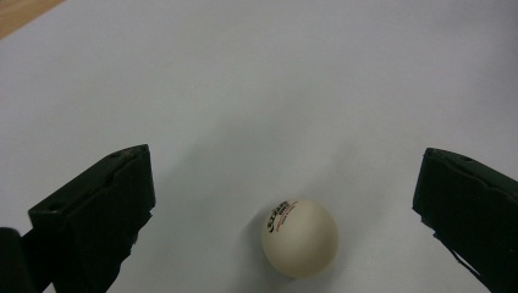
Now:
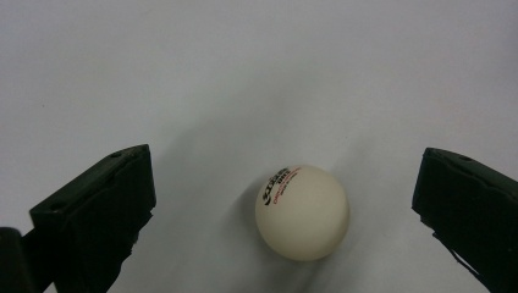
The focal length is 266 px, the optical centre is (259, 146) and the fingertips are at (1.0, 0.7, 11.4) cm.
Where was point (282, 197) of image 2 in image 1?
[283, 226]
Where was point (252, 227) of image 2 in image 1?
[259, 253]
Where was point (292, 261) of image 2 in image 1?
[293, 279]
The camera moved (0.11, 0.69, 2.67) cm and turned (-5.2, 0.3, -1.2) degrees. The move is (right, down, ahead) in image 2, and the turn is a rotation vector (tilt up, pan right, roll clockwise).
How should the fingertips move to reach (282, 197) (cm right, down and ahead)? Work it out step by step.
Same point in image 1: (283, 226)
Lens distortion: small
Corrected for the turn = (283, 226) rotated by (5.2, -0.3, 1.2) degrees = (280, 201)
Parallax in y = 201 - 197 = 4 px, too small to triangulate
Depth ≈ 10.1 cm
Right of the camera = (x - centre x) × depth / focal length = (282 - 259) × 10.1 / 266 = 0.9 cm
Down from the camera = (y - centre y) × depth / focal length = (197 - 146) × 10.1 / 266 = 1.9 cm
Offset = (right, down, depth) - fingertips = (0.9, 1.9, 10.1) - (1.0, 0.7, 11.4) = (-0.1, 1.2, -1.3) cm
Would closing now pinch that exact spot? yes
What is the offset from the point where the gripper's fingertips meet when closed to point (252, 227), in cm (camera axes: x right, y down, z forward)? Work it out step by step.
Same point in image 1: (259, 253)
Lens distortion: small
Corrected for the turn = (259, 253) rotated by (5.2, -0.3, 1.2) degrees = (256, 226)
Parallax in x = 256 - 252 = 4 px, too small to triangulate
Depth ≈ 13.2 cm
Right of the camera = (x - centre x) × depth / focal length = (252 - 259) × 13.2 / 266 = -0.3 cm
Down from the camera = (y - centre y) × depth / focal length = (227 - 146) × 13.2 / 266 = 4.0 cm
Offset = (right, down, depth) - fingertips = (-0.3, 4.0, 13.2) - (1.0, 0.7, 11.4) = (-1.3, 3.3, 1.8) cm
Would closing now pinch that exact spot? no
